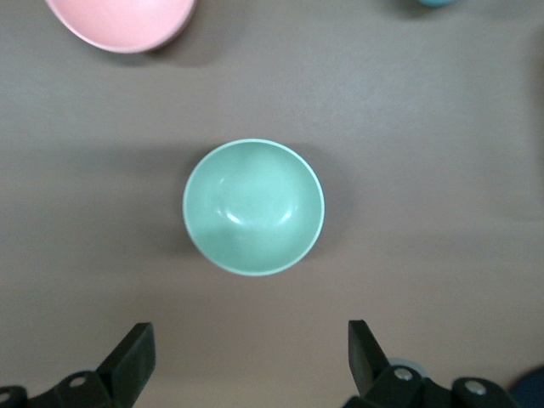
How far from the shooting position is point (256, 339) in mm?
401

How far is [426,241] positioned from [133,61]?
0.364m

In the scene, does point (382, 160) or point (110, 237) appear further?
point (110, 237)

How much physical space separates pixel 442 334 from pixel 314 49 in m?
0.357

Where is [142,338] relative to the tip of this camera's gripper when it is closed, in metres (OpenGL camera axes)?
(-0.044, 0.004, 0.028)

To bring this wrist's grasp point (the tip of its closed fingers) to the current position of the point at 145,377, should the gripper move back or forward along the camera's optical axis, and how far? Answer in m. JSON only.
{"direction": "back", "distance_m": 0.025}

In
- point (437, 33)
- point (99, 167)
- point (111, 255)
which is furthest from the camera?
point (111, 255)

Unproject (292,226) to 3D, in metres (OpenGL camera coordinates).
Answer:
(0.020, -0.022, -0.345)

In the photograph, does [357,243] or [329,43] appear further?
[357,243]

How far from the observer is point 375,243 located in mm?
368

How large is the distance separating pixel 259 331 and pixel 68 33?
38.0 centimetres

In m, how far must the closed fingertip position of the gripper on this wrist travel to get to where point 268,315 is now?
0.241

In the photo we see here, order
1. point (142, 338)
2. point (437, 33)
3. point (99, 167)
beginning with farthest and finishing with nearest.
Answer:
point (99, 167)
point (437, 33)
point (142, 338)

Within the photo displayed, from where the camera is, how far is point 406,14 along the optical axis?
0.310 m

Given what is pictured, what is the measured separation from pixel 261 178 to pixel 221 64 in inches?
4.72

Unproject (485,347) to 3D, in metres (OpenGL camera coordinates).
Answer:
(0.258, -0.173, -0.397)

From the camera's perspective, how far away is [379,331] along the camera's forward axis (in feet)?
1.296

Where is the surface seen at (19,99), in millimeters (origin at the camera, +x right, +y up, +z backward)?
(-265, 111, -338)

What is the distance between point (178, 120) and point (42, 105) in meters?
0.144

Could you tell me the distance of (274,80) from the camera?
32.9 cm

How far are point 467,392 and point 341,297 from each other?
0.298 metres

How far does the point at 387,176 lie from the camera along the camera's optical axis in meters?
0.349

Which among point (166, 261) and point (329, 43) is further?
point (166, 261)

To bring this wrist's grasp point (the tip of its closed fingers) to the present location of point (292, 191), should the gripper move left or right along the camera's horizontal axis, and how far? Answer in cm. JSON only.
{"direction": "right", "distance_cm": 3.0}

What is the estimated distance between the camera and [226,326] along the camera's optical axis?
1.306 feet

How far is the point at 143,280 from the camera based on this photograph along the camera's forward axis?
386mm

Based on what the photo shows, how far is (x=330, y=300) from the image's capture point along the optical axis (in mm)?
387
